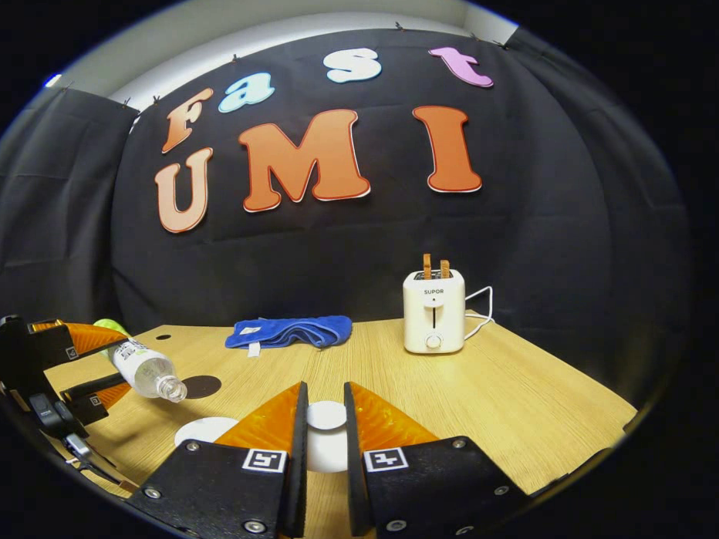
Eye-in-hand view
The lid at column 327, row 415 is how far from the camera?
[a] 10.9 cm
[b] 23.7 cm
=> a
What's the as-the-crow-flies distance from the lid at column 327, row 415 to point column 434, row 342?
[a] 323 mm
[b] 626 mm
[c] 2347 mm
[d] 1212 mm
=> a
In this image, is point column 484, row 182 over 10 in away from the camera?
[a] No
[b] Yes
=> b
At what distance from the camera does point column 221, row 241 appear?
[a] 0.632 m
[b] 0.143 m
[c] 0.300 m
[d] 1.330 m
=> a
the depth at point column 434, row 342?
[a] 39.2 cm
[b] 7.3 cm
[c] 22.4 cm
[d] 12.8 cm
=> a
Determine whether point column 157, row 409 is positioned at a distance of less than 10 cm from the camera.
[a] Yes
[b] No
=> b
